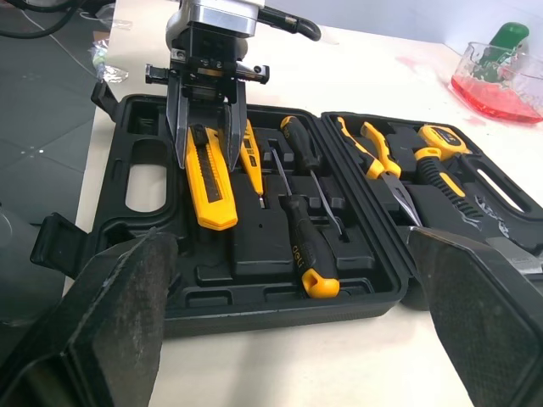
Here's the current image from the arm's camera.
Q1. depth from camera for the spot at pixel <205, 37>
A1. ~20.9 centimetres.

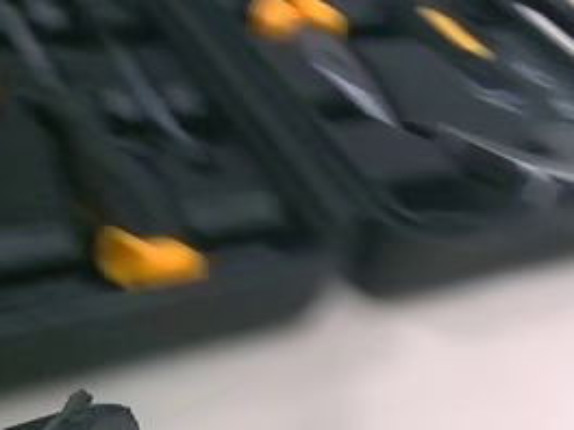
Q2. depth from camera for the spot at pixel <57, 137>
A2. ~25.8 centimetres.

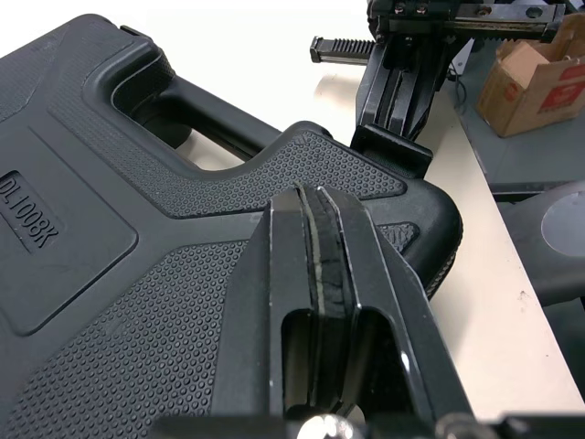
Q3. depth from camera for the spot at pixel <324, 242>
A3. ~6.8 centimetres.

